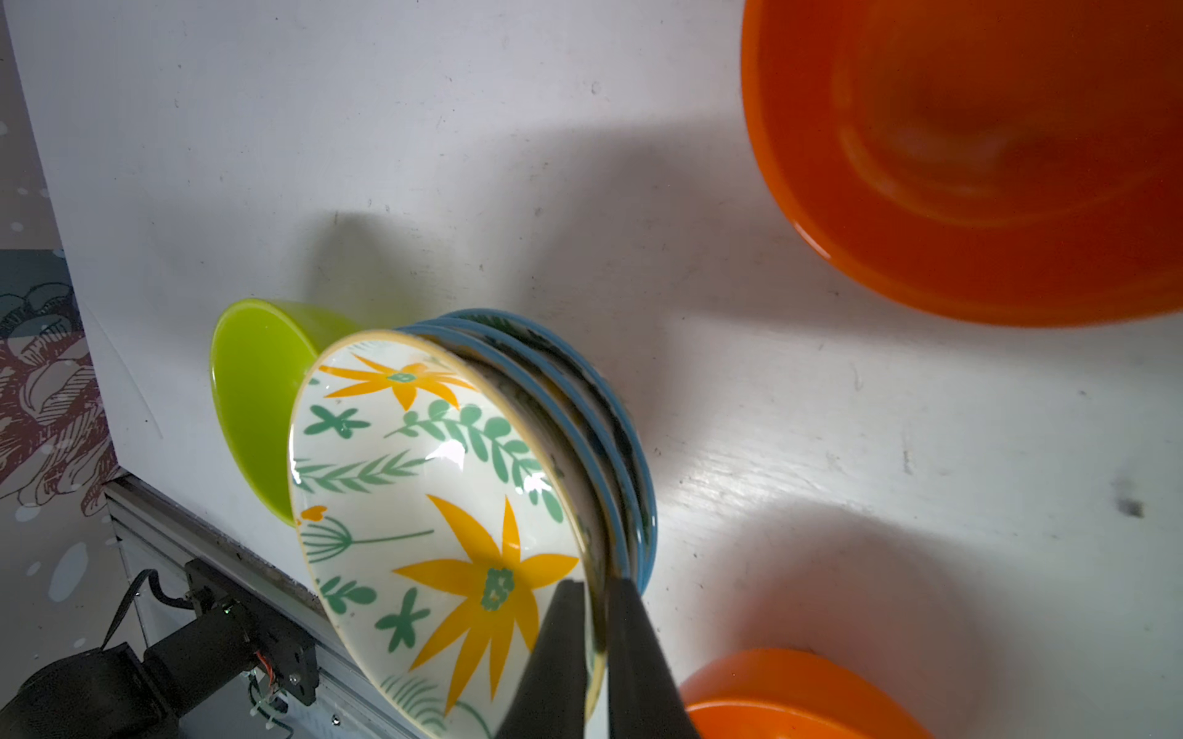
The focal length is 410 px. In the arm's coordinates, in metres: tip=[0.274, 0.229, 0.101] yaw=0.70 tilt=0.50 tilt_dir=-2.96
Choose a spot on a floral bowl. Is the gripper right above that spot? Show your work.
Floral bowl: at (442, 512)
Where the gripper would land: (630, 542)
Gap right in the picture ≈ -0.083 m
Gap up in the picture ≈ -0.019 m, ignoring height (the point only appears above the landing spot because of the viewpoint)
Picture right, in the arm's axes = (cos(yaw), sin(yaw)) = (cos(0.70), sin(0.70)) = (0.765, 0.644)
Picture up, in the arm's axes = (-sin(yaw), cos(yaw)) = (-0.644, 0.765)
Move = gap right × picture right + gap up × picture up = -0.083 × (0.765, 0.644) + (-0.019) × (-0.644, 0.765) = (-0.051, -0.068) m
Goal = tip + move = (0.274, 0.229) + (-0.051, -0.068) = (0.223, 0.161) m
Length of the move = √((-0.051)² + (-0.068)²) = 0.085 m
Lined up (within 0.02 m)? 0.085 ≥ 0.02, so no
